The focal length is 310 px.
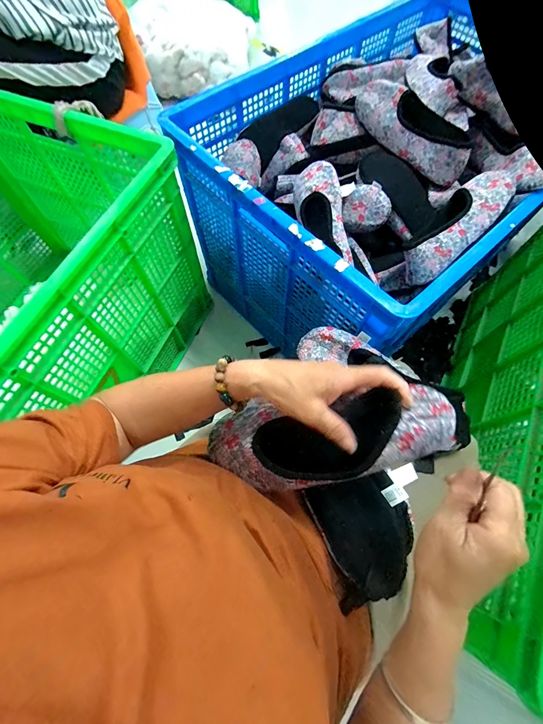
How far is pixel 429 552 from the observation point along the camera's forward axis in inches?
9.51

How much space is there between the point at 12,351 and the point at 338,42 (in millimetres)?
1097

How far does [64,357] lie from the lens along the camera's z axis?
0.559 m

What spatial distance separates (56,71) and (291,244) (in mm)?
944

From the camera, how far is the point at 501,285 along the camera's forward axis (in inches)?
37.31

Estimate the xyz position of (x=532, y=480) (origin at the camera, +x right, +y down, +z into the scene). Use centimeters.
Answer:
(38.7, 17.5, 46.2)

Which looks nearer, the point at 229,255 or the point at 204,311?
the point at 229,255

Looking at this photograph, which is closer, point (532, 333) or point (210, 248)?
point (532, 333)

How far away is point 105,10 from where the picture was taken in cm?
92.7

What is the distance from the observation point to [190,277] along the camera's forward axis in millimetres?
891

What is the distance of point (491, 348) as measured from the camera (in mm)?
786

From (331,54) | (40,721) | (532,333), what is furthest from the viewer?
(331,54)

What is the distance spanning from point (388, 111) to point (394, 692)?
890mm

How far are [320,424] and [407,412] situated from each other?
80mm

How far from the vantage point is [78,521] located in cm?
18.5

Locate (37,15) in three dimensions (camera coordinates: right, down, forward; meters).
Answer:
(-0.599, -0.887, 0.800)

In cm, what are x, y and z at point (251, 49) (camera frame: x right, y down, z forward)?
(-11.1, -177.7, 177.2)

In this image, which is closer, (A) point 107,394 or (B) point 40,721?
(B) point 40,721

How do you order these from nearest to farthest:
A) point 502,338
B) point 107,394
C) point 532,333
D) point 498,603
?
point 107,394 → point 498,603 → point 532,333 → point 502,338

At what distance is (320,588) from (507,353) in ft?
2.179

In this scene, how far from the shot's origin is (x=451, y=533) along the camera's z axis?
236 millimetres

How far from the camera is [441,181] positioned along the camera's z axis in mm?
652

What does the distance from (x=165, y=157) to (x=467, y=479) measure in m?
0.697
